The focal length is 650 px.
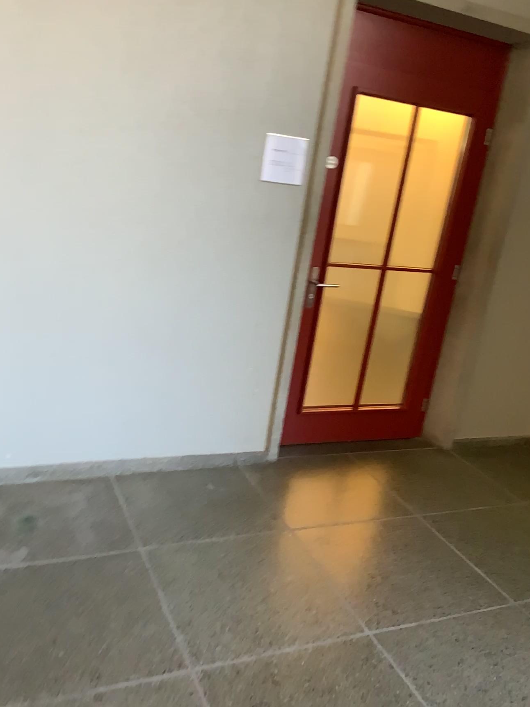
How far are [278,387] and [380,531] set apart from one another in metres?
0.92

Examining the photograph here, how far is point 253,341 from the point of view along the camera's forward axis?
3.39 m

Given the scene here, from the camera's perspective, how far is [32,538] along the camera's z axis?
8.76ft

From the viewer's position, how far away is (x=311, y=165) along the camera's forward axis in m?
3.18

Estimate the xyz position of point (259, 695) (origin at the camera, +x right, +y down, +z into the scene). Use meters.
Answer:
(-0.02, 1.08, 2.07)

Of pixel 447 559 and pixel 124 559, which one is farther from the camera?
pixel 447 559

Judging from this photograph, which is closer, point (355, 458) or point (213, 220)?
point (213, 220)

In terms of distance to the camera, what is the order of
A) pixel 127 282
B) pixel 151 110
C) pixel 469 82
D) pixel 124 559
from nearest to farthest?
pixel 124 559 → pixel 151 110 → pixel 127 282 → pixel 469 82

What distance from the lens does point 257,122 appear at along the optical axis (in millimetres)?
3008

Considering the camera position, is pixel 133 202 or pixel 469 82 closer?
pixel 133 202

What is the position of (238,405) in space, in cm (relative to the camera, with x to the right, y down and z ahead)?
(-14, 28, 348)

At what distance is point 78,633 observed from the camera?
2205 mm

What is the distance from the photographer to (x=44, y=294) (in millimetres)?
2868

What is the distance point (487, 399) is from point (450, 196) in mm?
1344

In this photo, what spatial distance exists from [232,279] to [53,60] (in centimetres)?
122

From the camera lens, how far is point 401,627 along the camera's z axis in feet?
8.09

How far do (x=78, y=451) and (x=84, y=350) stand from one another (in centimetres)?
52

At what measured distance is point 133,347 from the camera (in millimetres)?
3127

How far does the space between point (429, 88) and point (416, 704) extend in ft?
9.57

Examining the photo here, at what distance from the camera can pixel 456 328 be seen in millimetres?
3959

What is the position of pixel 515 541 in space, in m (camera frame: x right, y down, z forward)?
(1.22, 0.91, 3.18)

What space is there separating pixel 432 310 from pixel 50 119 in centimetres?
242

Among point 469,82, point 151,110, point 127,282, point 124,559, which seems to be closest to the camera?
point 124,559
